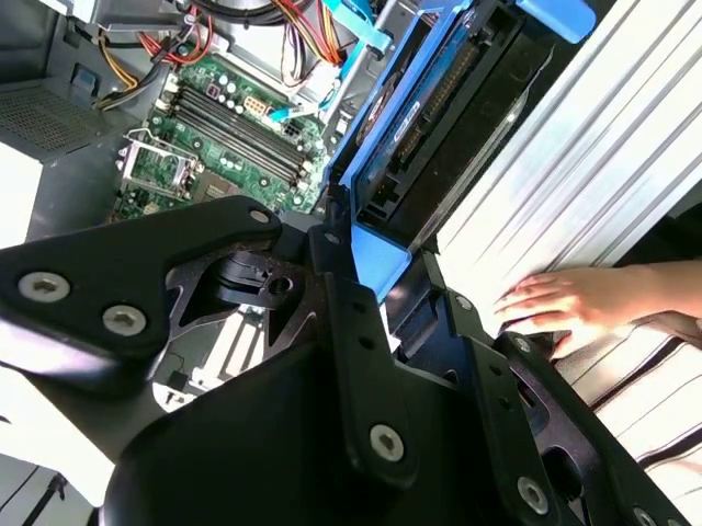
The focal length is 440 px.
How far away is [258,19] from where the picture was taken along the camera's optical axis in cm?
34.1

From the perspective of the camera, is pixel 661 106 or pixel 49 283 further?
pixel 661 106

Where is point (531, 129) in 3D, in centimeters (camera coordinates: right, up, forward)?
(18.0, 12.9, 42.6)

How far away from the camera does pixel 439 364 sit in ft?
0.358

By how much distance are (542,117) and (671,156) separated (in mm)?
139

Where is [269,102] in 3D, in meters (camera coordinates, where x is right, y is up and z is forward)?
(-0.076, 0.149, 0.409)

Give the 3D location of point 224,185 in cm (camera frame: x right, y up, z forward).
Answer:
(-12.9, 7.8, 44.9)

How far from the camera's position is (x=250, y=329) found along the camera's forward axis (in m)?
0.514

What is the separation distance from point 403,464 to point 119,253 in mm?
59

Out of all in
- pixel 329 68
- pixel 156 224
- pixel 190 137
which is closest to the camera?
pixel 156 224

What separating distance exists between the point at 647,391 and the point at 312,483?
2.218ft

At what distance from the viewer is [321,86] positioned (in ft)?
1.334

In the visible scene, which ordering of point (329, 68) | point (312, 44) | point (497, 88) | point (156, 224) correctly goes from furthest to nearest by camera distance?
point (329, 68), point (312, 44), point (497, 88), point (156, 224)

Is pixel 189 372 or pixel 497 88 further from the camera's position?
pixel 189 372

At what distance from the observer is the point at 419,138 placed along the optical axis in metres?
0.130

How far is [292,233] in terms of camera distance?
0.385 feet

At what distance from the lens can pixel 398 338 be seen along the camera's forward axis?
0.441ft

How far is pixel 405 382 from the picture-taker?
0.086 metres

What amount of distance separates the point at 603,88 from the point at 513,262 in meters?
0.195

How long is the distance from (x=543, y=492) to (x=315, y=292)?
0.056 m

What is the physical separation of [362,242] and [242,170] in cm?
34.0

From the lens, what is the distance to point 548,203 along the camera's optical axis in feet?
1.510

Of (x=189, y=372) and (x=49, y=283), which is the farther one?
(x=189, y=372)
